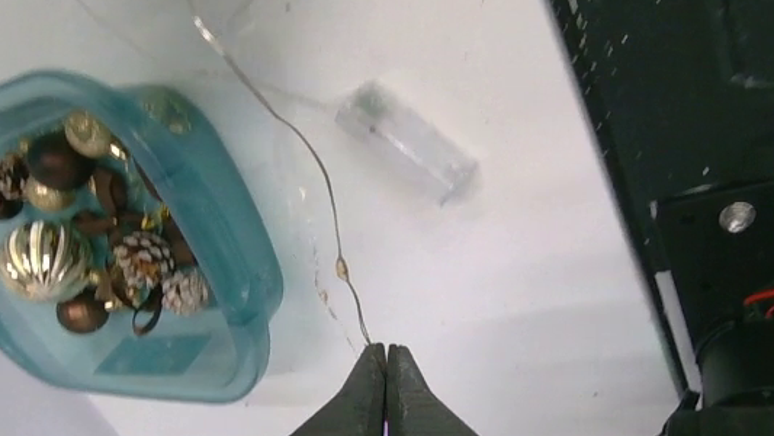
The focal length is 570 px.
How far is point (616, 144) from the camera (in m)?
0.285
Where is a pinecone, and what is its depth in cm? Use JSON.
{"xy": [183, 288], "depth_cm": 46.1}
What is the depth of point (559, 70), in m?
0.278
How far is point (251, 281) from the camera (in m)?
0.364
